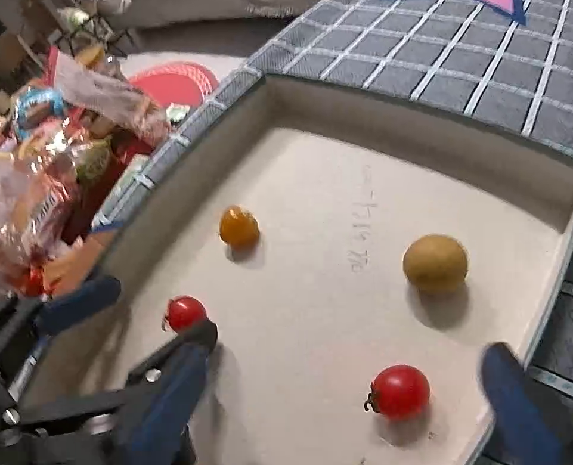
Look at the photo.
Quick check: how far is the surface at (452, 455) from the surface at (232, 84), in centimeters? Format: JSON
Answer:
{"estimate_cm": 29.9}
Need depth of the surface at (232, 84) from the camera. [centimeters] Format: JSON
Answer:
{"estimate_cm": 29.3}
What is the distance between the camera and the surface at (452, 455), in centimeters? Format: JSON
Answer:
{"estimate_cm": 11.4}
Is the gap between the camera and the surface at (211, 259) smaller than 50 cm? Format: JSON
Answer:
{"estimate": true}
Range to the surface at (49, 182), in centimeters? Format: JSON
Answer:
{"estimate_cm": 53.2}
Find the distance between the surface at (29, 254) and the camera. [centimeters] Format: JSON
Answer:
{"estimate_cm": 50.5}
